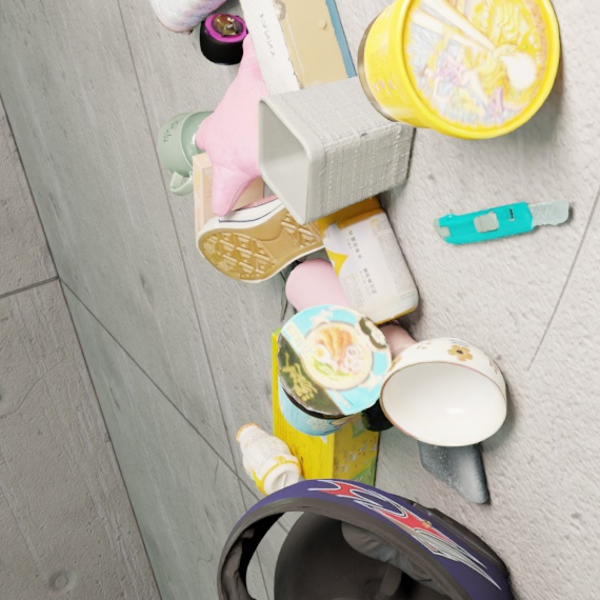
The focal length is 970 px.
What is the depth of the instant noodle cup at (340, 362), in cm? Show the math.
Edge pixels: (330, 304), (330, 434)
Actual size ≈ 12.7 cm
Size in pixels = 434 - 304 = 130 px
Distance = focal length * actual size / size in pixels = 970 * 12.7 / 130 = 94.8 cm
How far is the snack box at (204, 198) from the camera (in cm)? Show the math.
Edge pixels: (199, 153), (199, 234)
Actual size ≈ 10.1 cm
Size in pixels = 234 - 153 = 81 px
Distance = focal length * actual size / size in pixels = 970 * 10.1 / 81 = 121.0 cm
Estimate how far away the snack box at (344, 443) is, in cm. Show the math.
Edge pixels: (277, 330), (373, 484)
Actual size ≈ 22.8 cm
Size in pixels = sqrt((373 - 277)^2 + (484 - 330)^2) = 181 px
Distance = focal length * actual size / size in pixels = 970 * 22.8 / 181 = 122.2 cm
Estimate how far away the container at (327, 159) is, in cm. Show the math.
Edge pixels: (258, 150), (412, 150)
Actual size ≈ 13.7 cm
Size in pixels = 412 - 258 = 154 px
Distance = focal length * actual size / size in pixels = 970 * 13.7 / 154 = 86.3 cm
